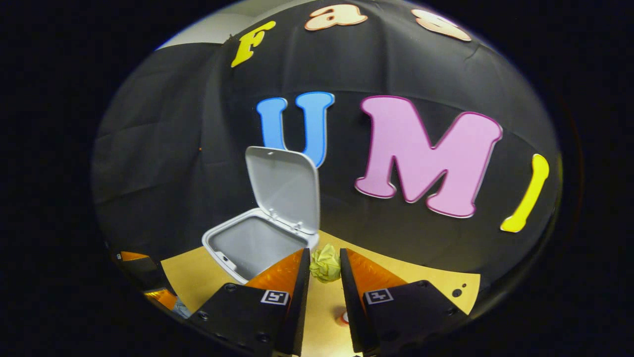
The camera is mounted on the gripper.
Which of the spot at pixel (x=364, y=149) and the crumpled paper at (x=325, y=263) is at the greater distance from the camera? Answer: spot at pixel (x=364, y=149)
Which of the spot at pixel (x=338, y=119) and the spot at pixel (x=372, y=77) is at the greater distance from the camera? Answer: spot at pixel (x=338, y=119)
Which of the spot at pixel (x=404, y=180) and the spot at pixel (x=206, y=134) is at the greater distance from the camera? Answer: spot at pixel (x=206, y=134)
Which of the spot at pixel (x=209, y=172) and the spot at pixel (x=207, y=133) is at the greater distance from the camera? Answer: spot at pixel (x=209, y=172)
